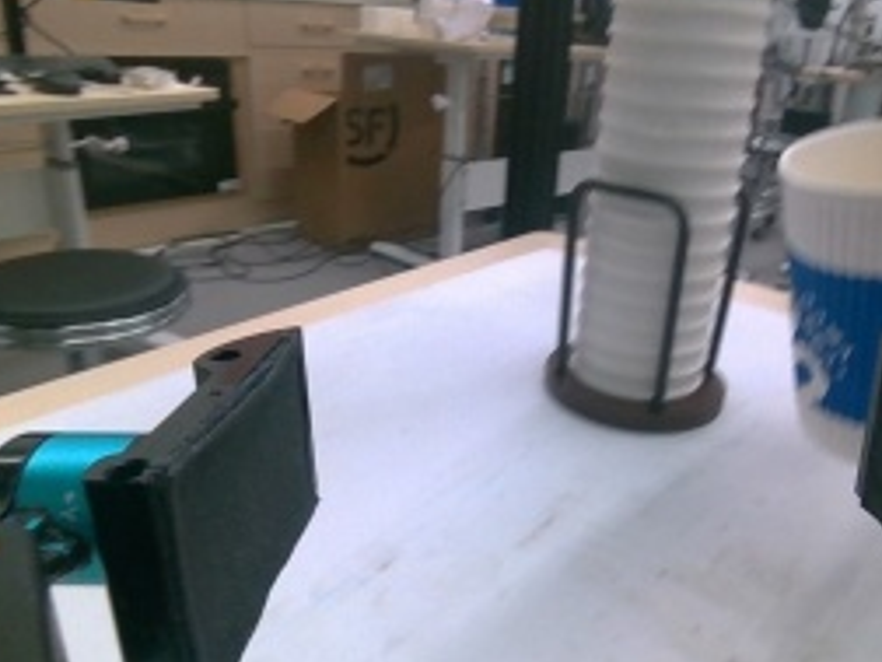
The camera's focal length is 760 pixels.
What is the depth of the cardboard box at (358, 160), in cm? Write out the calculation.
Actual size ~ 64.1 cm
Endpoints: (358, 54), (358, 243)
Size in pixels = 243 - 54 = 189 px
Depth = focal length * actual size / size in pixels = 760 * 64.1 / 189 = 257.8 cm
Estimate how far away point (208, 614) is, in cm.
7.0
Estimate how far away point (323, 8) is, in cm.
283.8
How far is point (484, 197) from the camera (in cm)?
247.3
